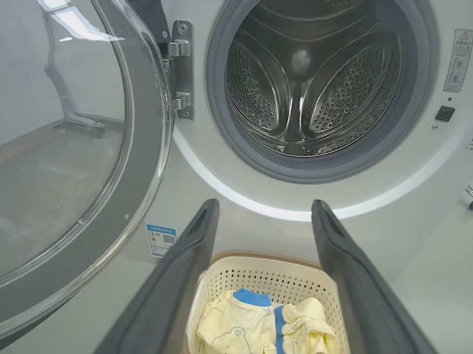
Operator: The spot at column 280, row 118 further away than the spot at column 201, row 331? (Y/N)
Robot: Y.
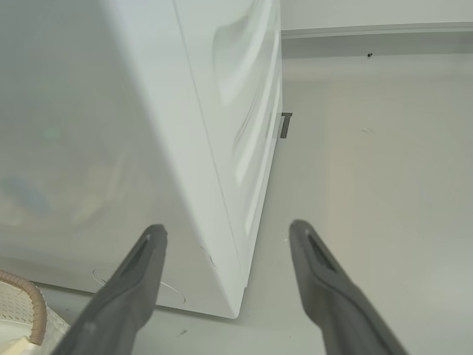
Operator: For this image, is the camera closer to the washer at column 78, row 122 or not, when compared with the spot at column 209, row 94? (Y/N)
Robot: Y.
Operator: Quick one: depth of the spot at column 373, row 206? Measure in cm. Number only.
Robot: 50.9
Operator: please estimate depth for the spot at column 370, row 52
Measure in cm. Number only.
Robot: 83.5
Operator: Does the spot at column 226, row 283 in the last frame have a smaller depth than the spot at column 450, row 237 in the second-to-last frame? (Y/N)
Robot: Y.
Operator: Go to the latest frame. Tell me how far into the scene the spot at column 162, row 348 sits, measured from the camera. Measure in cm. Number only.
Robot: 39.2
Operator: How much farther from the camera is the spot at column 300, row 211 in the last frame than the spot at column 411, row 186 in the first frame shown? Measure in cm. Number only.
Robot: 12.5
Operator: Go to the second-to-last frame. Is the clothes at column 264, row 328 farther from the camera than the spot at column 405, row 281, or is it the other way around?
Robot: spot at column 405, row 281
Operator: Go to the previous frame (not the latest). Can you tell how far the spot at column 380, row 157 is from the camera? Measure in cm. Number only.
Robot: 39.5
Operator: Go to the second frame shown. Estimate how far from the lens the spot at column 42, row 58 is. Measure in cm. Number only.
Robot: 14.6
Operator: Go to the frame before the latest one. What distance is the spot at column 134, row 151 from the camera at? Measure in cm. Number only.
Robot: 28.5
